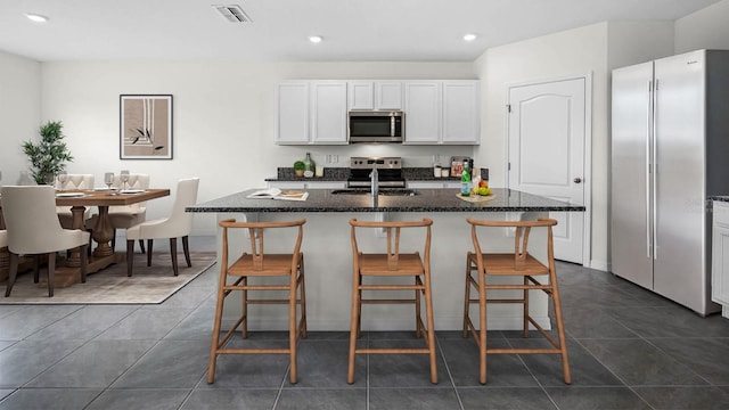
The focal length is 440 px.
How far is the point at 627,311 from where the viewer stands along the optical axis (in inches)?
126

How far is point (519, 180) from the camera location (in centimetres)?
513

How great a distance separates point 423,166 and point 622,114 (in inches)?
109

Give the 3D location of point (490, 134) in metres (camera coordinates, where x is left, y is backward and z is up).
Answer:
(-1.59, -5.52, 0.89)

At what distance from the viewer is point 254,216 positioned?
2.71 meters

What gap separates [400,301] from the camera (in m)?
2.56

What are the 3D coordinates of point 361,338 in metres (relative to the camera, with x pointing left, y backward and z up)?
(0.02, -2.70, -0.83)

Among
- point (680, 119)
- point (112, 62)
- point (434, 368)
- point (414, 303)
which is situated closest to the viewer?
point (434, 368)

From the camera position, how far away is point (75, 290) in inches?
146

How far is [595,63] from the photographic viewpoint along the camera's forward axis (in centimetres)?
444

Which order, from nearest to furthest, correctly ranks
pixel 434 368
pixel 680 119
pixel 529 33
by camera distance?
pixel 434 368
pixel 680 119
pixel 529 33

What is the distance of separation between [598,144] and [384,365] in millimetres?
3454

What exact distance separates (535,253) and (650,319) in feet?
3.33

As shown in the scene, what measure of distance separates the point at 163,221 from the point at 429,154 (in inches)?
141

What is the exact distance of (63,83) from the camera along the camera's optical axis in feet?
20.2

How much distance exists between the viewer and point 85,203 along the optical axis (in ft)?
12.6

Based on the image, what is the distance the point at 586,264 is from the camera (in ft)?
14.9

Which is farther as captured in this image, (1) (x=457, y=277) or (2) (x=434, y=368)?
(1) (x=457, y=277)

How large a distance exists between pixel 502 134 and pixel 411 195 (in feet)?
8.85

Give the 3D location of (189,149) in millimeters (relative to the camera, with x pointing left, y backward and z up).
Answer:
(2488, -6211, 786)

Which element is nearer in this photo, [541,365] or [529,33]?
[541,365]

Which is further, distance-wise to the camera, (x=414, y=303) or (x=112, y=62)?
(x=112, y=62)

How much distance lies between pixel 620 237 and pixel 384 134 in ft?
9.83
